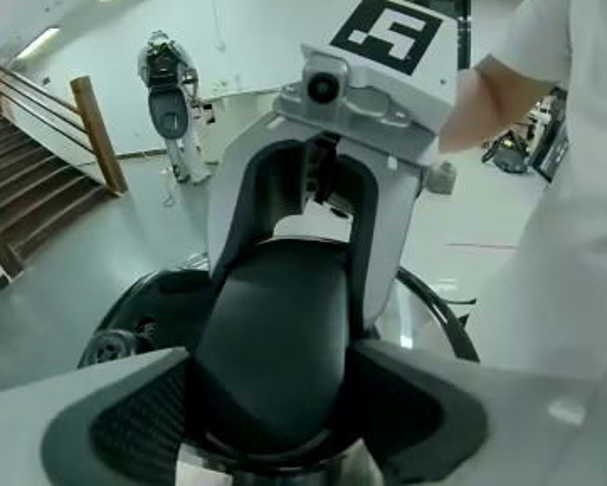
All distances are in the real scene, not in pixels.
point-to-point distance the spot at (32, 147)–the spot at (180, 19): 2.42m
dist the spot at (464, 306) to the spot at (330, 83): 1.71m
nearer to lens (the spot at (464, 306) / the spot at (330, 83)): The spot at (330, 83)
